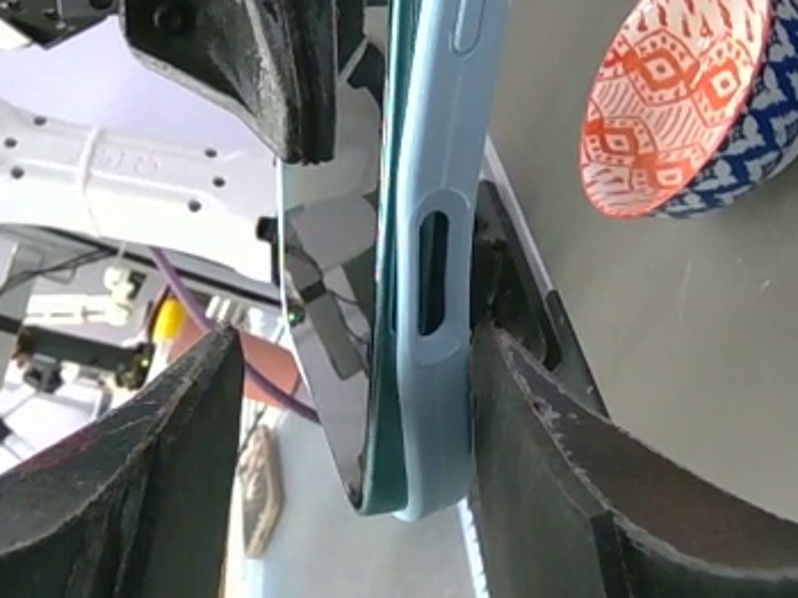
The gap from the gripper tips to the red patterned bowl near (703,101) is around 11.8 in.
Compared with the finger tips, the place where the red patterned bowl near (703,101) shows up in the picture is higher.
